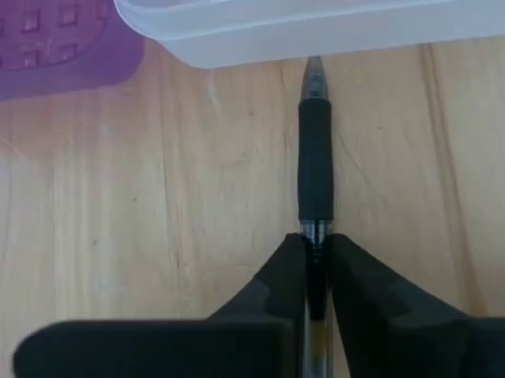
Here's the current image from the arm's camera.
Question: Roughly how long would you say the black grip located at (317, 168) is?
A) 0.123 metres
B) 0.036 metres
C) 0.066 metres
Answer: B)

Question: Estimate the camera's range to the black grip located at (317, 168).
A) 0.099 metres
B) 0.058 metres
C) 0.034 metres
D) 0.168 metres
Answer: A)

